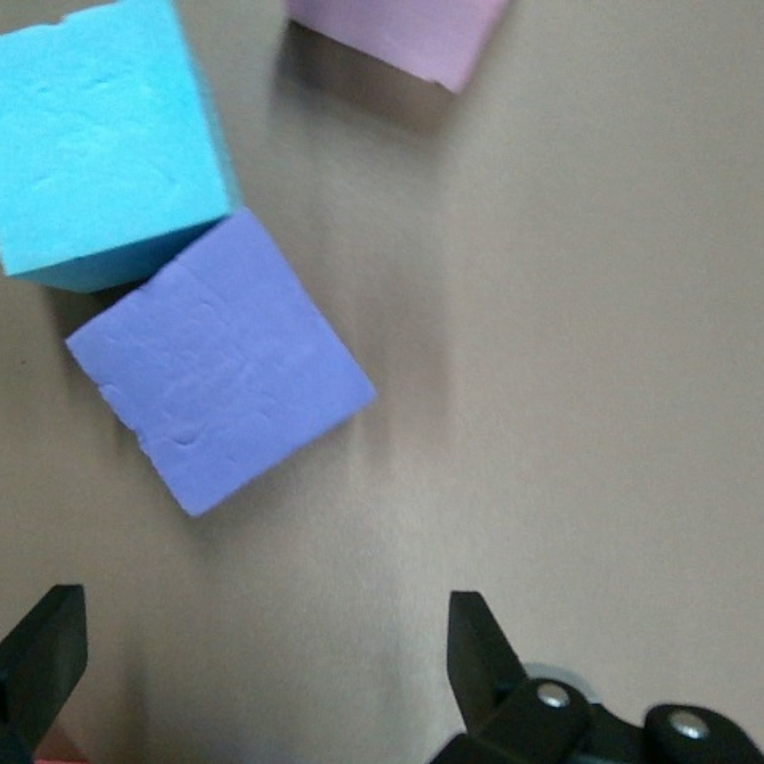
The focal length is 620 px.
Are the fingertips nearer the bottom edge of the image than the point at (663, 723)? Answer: no
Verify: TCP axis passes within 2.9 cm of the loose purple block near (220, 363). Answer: no
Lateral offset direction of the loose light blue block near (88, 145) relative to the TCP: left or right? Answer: left
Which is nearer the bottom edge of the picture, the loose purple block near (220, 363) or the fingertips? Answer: the fingertips
